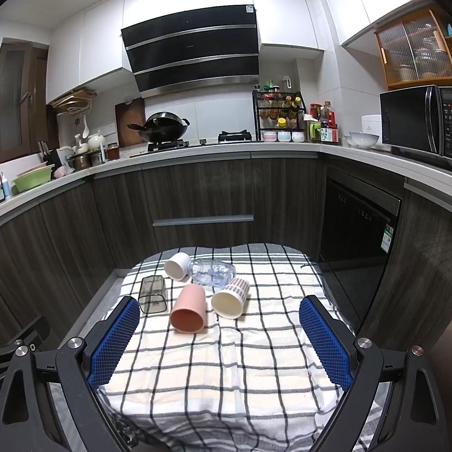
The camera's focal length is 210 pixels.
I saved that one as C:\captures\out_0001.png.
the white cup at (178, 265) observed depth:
585 mm
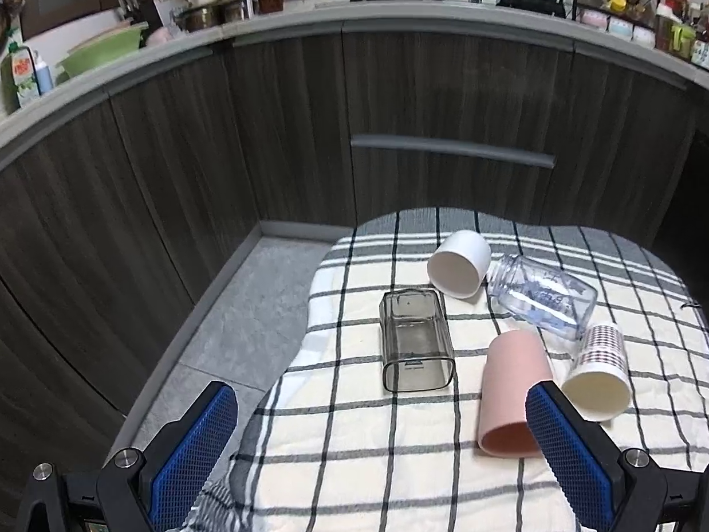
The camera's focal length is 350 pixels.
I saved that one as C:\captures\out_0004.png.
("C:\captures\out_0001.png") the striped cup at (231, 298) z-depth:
448 mm
